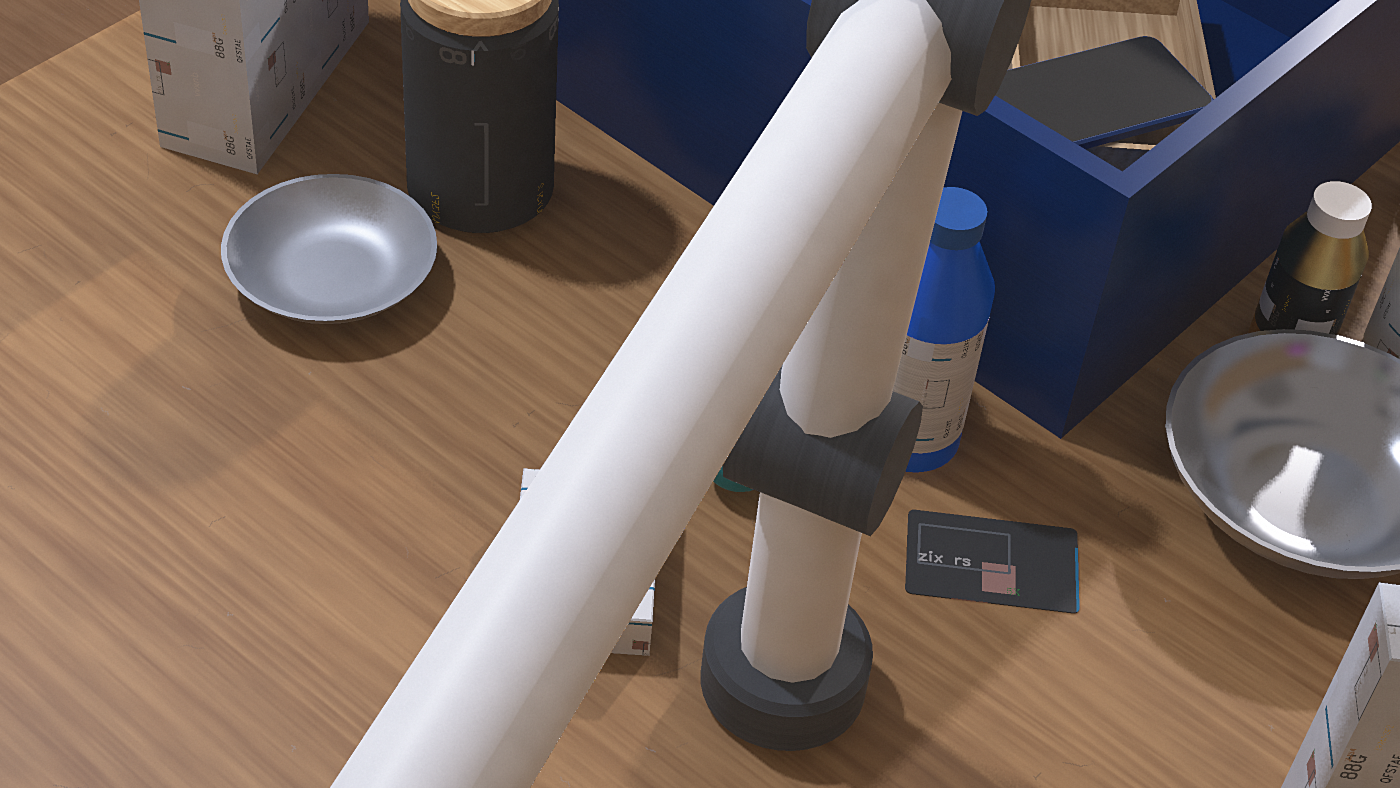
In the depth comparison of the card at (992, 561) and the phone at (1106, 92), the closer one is the card.
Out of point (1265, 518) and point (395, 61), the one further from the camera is point (395, 61).
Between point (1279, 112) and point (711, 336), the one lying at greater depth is point (1279, 112).
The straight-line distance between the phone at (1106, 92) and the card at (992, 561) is 32.5 centimeters.
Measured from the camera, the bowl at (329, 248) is 120.9 centimeters away.
